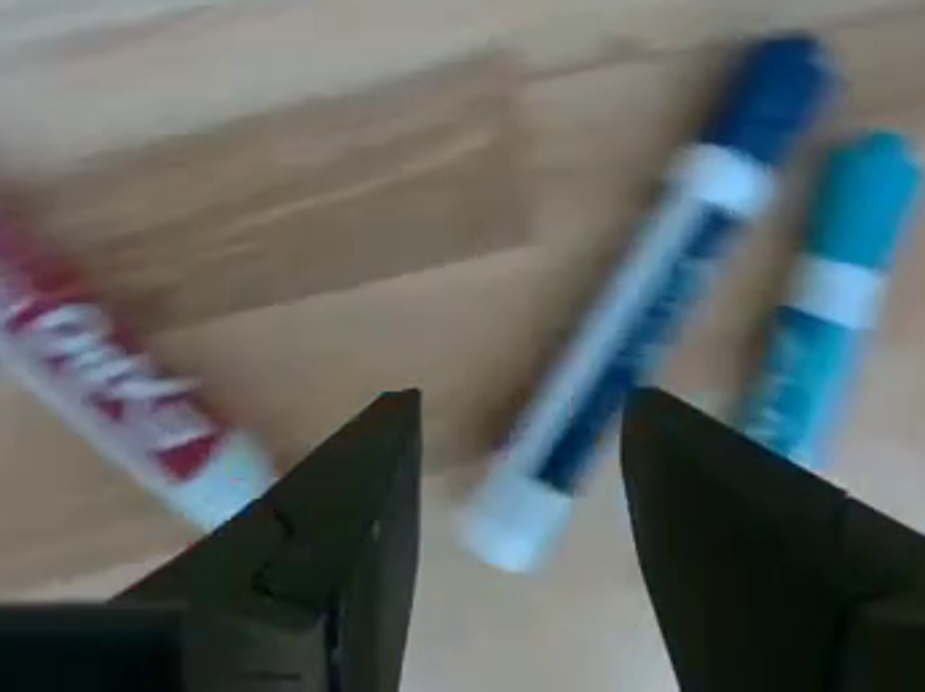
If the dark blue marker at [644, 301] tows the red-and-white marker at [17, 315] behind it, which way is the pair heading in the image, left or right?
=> right
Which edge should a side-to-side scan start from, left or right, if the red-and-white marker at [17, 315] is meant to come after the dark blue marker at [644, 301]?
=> right
